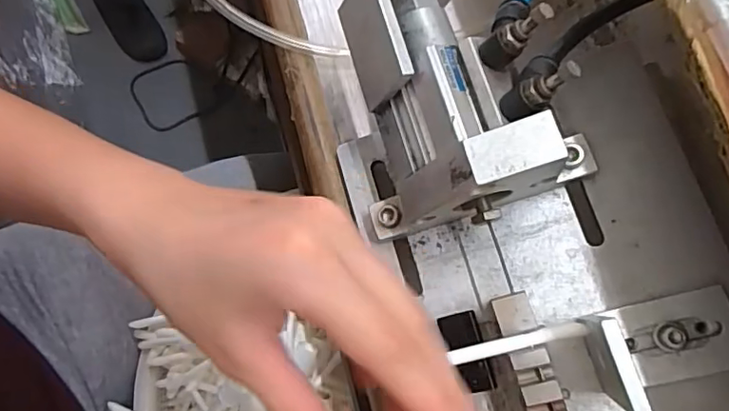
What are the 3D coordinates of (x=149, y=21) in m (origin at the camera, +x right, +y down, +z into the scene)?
(-0.451, -0.385, 1.091)

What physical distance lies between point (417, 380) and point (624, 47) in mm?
209

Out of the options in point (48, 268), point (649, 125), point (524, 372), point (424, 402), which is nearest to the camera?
point (424, 402)

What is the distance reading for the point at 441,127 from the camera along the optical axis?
0.239 m

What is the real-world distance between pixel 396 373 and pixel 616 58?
20.6cm

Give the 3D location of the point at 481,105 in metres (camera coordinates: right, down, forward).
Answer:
(0.050, -0.043, 0.239)

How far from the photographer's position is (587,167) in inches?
10.47

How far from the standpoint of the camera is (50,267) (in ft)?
1.355

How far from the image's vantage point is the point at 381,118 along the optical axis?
26.9 cm

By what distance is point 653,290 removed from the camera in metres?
0.262

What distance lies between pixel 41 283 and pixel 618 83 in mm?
416

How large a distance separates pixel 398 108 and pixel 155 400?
13.12 inches

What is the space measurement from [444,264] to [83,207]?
0.578 ft

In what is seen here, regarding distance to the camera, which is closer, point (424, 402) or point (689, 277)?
point (424, 402)

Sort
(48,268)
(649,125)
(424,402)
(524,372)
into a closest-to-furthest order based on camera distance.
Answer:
(424,402) → (524,372) → (649,125) → (48,268)

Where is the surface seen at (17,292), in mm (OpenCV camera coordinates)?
(-267, 67, 390)

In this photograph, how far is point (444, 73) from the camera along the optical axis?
23.8cm

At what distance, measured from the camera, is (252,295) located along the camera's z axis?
167 millimetres

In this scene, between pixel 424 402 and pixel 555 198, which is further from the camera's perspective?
pixel 555 198

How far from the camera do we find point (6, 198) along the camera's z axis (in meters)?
0.237

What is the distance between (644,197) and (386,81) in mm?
136

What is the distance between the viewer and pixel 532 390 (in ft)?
0.777

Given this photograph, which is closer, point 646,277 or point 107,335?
point 646,277
